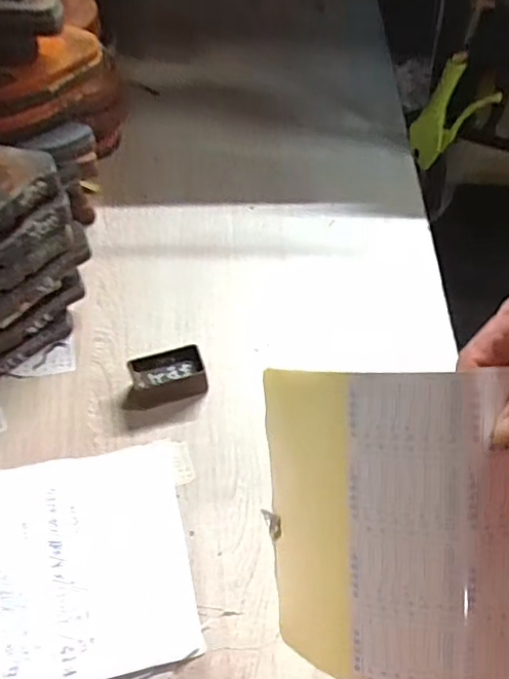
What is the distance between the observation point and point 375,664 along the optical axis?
333 mm

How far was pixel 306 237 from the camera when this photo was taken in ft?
2.320

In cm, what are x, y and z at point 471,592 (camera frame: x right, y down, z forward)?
(12.6, 14.8, 31.6)

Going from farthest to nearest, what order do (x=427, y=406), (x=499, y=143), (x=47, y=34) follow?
1. (x=499, y=143)
2. (x=47, y=34)
3. (x=427, y=406)

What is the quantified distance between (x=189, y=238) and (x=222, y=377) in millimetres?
188

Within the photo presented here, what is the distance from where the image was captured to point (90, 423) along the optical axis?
22.50 inches

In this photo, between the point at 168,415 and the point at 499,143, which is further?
the point at 499,143

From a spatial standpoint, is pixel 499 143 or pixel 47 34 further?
pixel 499 143

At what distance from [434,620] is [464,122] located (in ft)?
1.920

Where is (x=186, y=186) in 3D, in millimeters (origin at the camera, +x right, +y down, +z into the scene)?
(-81, -176, 811)

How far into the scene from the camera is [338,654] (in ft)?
1.168

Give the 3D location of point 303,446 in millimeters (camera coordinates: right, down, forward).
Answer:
(34, 77, 397)

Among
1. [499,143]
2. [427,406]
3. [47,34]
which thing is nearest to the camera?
[427,406]

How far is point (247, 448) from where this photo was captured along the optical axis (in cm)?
55.5

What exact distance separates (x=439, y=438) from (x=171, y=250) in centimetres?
44.3

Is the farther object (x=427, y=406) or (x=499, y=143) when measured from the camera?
(x=499, y=143)

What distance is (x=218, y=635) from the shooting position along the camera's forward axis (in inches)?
17.85

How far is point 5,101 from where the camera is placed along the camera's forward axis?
57.8cm

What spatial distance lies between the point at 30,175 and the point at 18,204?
25mm

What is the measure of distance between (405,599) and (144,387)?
32.8cm

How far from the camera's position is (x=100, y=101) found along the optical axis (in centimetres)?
70.4

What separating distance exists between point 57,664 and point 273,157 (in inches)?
23.79

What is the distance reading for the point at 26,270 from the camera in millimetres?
541
